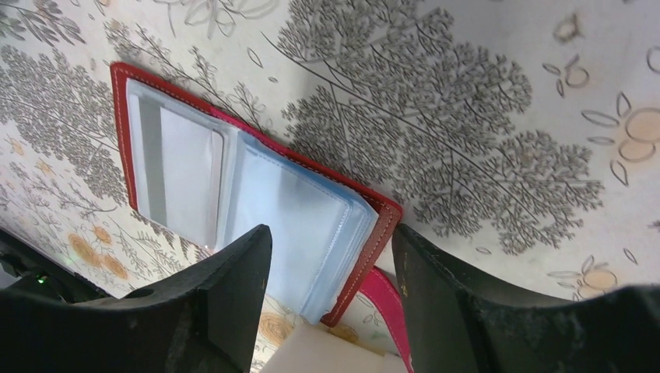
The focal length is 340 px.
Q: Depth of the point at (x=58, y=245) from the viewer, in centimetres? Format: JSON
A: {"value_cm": 33.7}
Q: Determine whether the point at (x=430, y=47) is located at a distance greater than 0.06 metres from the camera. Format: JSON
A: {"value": true}
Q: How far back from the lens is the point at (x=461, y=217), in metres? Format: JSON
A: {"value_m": 0.135}
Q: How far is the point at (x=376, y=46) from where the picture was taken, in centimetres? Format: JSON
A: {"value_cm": 11.6}
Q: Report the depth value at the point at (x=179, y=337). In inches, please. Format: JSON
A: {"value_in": 2.4}
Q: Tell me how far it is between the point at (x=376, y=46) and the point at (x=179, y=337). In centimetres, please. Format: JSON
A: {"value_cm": 10.4}
